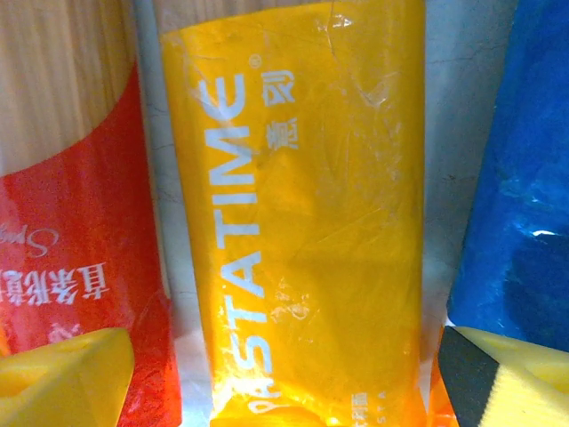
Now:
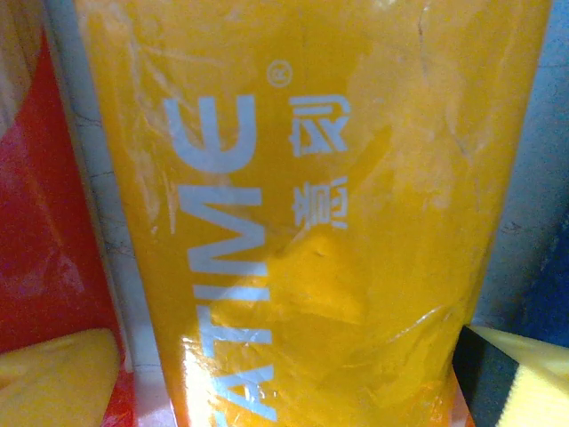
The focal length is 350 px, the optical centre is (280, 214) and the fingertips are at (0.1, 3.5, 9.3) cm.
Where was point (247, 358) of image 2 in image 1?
[244, 247]
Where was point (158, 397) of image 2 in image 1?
[191, 321]
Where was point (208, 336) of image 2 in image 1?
[221, 232]
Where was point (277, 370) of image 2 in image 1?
[263, 254]
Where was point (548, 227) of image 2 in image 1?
[476, 177]
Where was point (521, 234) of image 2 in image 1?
[457, 183]
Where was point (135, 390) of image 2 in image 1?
[174, 314]
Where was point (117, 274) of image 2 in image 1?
[164, 219]
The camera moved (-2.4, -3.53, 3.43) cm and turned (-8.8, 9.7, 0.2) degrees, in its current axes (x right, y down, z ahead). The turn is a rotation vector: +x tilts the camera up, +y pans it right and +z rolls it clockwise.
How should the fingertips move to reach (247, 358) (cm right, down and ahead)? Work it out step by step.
In image 1: (244, 247)
Lens distortion: small
Corrected for the turn = (244, 247) rotated by (8.8, -9.7, -0.2) degrees = (183, 193)
Disparity in y = 193 - 358 = -165 px
Pixels from centre = 193 - 214 = -21 px
Depth = (focal length * move down - pixels from centre * move ahead) / disparity = (350 * (-3.53) - (-21) * 3.43) / (-165) = (-1235.5 - (-72.03)) / (-165) = -1163.47 / (-165) = 7.1 cm
Right of the camera = (x - centre x) * depth / focal length = (247 - 280) * 7.1 / 350 = -0.7 cm
Down from the camera = (y - centre y) * depth / focal length = (358 - 214) * 7.1 / 350 = 2.9 cm
From the fingertips = (right, down, depth) - fingertips = (-0.7, 2.9, 7.1) - (0.1, 3.5, 9.3) = (-0.8, -0.6, -2.2) cm
Between the fingers? maybe
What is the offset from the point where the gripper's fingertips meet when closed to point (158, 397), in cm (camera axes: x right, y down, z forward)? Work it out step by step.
In image 1: (191, 321)
Lens distortion: small
Corrected for the turn = (191, 321) rotated by (8.8, -9.7, -0.2) degrees = (129, 269)
Disparity in y = 269 - 397 = -128 px
Pixels from centre = 269 - 214 = 55 px
Depth = (focal length * move down - pixels from centre * move ahead) / disparity = (350 * (-3.53) - 55 * 3.43) / (-128) = (-1235.5 - 188.65) / (-128) = -1424.15 / (-128) = 11.1 cm
Right of the camera = (x - centre x) * depth / focal length = (158 - 280) * 11.1 / 350 = -3.9 cm
Down from the camera = (y - centre y) * depth / focal length = (397 - 214) * 11.1 / 350 = 5.8 cm
From the fingertips = (right, down, depth) - fingertips = (-3.9, 5.8, 11.1) - (0.1, 3.5, 9.3) = (-4.0, 2.3, 1.8) cm
Between the fingers? no
